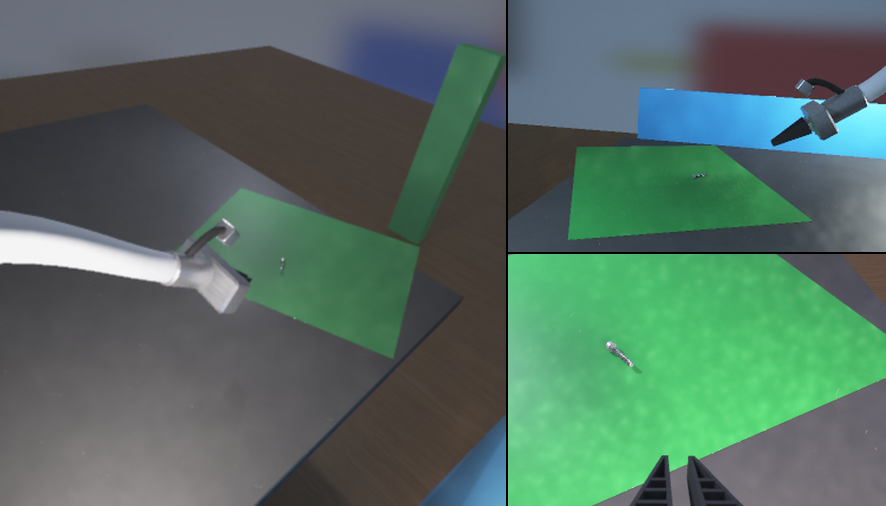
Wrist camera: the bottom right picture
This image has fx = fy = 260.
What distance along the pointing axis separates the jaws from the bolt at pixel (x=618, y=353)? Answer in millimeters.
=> Measured along the approach axis, the fingertips are short of the bolt at pixel (x=618, y=353) by 159 mm.
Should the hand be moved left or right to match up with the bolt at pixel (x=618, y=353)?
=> Horizontally, the bolt at pixel (x=618, y=353) is offset from the gripper to the left.
